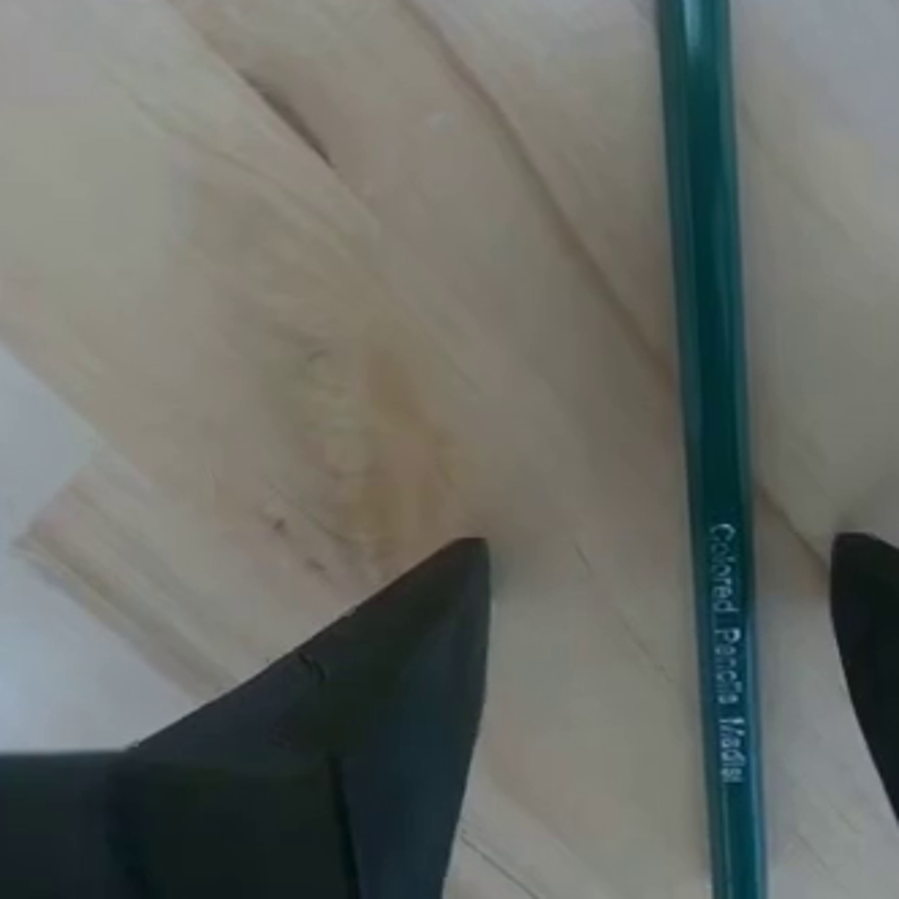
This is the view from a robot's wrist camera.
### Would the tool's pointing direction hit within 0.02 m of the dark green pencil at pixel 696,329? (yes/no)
no

